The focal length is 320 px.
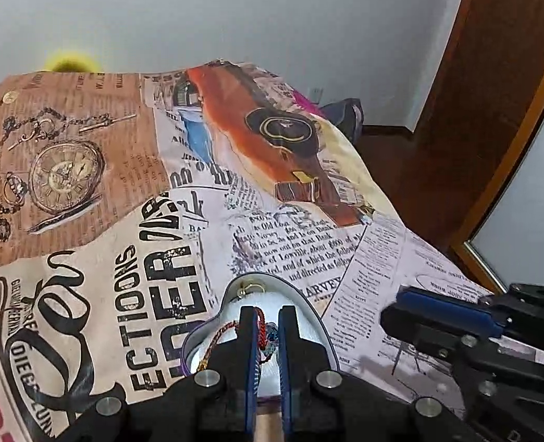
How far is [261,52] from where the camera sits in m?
1.350

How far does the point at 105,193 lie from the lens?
401 mm

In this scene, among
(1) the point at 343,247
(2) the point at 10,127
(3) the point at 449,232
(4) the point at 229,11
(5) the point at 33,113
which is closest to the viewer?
(1) the point at 343,247

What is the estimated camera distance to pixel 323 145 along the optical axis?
0.648 metres

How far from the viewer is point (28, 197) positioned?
372 mm

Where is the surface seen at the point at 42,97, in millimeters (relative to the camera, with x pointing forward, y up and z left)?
(433, 227, 406)

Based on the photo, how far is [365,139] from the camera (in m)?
1.989

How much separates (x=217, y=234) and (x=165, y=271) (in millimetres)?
62

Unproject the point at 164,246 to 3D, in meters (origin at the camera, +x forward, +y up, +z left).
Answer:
(0.262, -0.021, 0.091)

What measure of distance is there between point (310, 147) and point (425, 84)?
1.730 m

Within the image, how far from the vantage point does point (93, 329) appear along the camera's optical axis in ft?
0.653

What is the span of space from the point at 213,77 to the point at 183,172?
1.216 ft

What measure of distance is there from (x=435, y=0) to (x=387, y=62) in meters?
0.566

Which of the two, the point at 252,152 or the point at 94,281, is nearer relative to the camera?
the point at 94,281

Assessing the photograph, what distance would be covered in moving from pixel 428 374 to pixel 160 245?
24.8 centimetres

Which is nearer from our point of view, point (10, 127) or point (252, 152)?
point (10, 127)

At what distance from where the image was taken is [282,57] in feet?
4.625

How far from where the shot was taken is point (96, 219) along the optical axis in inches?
14.89

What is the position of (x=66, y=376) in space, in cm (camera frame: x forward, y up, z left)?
(18.3, -11.4, 15.4)

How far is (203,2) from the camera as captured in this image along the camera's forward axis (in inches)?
42.25

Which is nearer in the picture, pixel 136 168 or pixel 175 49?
pixel 136 168

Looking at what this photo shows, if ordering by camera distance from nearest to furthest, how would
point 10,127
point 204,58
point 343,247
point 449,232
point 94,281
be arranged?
1. point 94,281
2. point 343,247
3. point 10,127
4. point 204,58
5. point 449,232

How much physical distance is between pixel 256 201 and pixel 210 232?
0.146 metres
